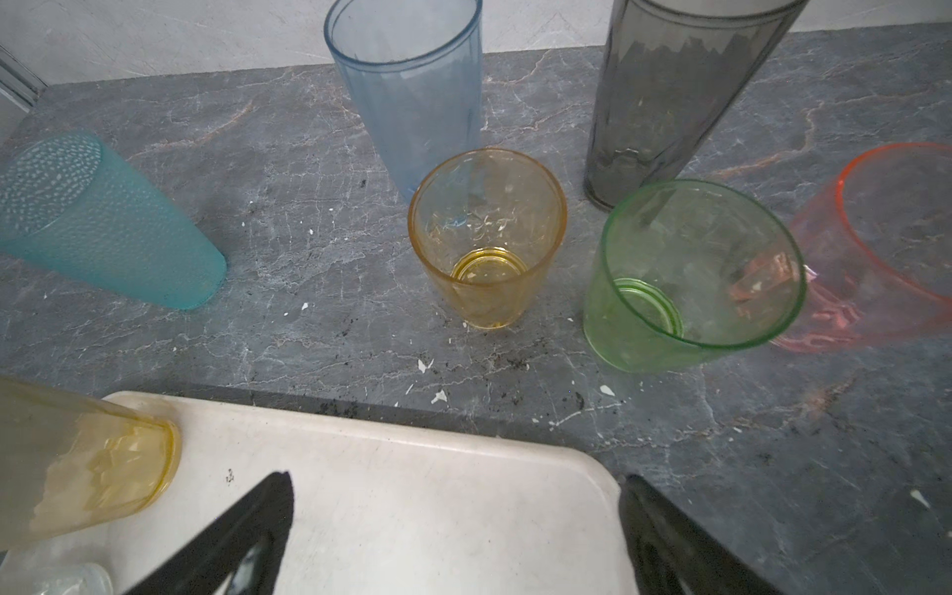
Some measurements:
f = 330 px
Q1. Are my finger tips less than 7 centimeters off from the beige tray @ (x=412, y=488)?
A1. No

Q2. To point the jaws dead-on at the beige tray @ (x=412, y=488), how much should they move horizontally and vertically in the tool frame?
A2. Left 3.0 centimeters and down 10.4 centimeters

